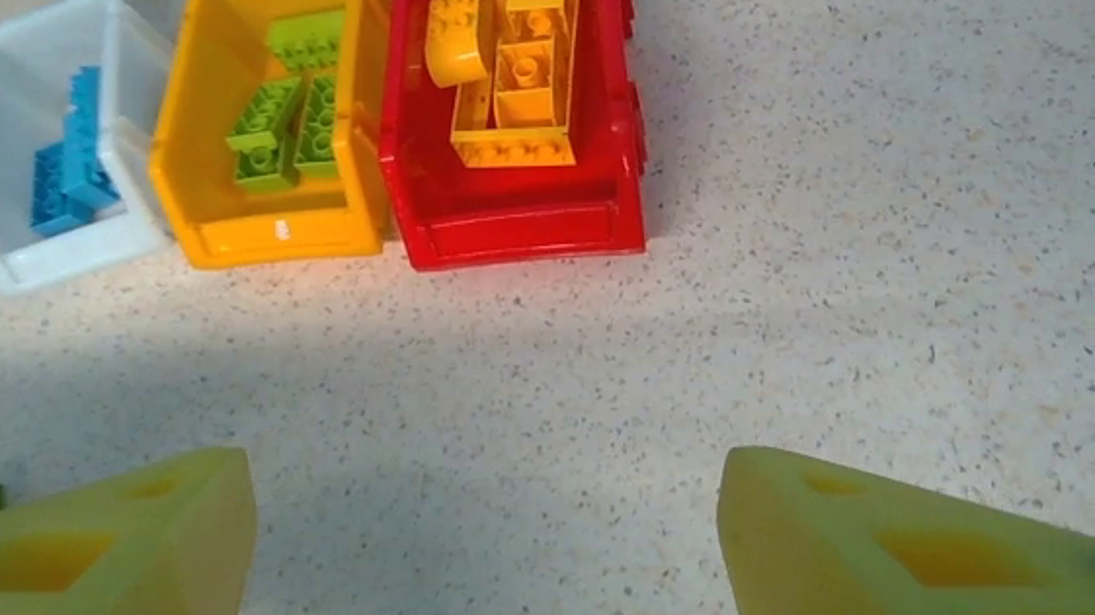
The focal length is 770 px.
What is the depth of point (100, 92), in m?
0.453
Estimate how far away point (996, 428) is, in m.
0.315
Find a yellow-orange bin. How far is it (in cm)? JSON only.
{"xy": [276, 237], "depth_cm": 42.0}
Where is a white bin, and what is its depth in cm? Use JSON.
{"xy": [41, 262], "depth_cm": 46.3}
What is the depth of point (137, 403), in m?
0.446
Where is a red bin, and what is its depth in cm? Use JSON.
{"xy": [520, 229], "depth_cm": 37.4}
